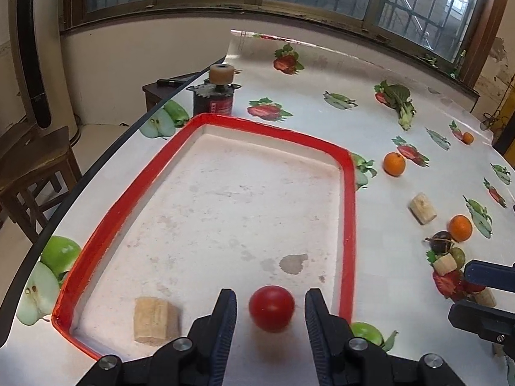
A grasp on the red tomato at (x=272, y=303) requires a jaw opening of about 3.1 cm.
